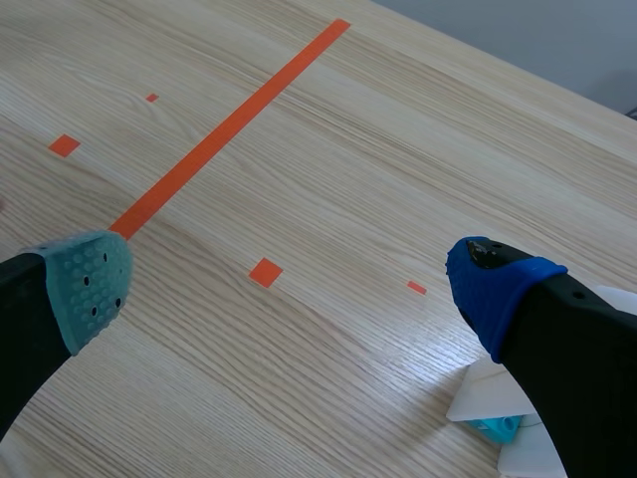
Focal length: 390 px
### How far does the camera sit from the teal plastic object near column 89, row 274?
9.0 cm

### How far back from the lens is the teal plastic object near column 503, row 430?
25.7 cm

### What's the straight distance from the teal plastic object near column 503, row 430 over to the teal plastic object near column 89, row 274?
26.9 cm

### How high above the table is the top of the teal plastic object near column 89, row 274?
21.0 cm

